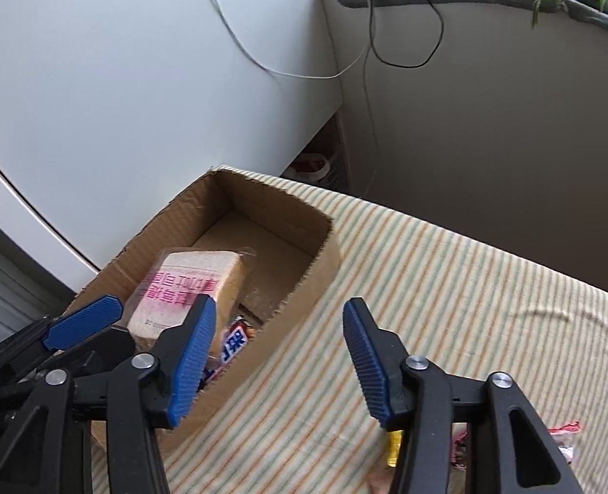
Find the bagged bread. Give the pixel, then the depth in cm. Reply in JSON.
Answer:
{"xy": [180, 293], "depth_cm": 23.0}

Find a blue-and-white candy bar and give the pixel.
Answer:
[235, 340]

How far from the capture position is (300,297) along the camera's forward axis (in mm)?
219

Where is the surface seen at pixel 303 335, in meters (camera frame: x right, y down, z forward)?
(0.000, 0.075, 0.250)

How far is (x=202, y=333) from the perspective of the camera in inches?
3.92

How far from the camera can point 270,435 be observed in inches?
8.01

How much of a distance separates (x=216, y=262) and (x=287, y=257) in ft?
0.235

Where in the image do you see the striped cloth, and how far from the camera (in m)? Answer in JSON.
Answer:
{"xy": [447, 308], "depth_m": 0.234}

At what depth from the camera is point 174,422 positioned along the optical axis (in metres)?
0.064

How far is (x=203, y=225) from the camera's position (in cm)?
33.0

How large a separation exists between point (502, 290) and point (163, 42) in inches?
17.73

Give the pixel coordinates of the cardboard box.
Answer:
[314,260]

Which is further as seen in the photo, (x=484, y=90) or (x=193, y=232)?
(x=484, y=90)

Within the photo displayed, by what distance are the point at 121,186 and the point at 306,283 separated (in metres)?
0.259

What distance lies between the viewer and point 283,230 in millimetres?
299

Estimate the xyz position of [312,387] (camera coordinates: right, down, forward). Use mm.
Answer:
(8, 111, 222)

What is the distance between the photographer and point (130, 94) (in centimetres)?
27.5

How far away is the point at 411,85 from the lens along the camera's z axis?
526 millimetres

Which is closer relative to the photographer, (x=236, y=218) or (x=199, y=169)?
(x=236, y=218)

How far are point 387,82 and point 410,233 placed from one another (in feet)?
1.406

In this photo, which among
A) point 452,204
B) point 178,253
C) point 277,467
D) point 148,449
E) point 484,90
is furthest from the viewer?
point 452,204
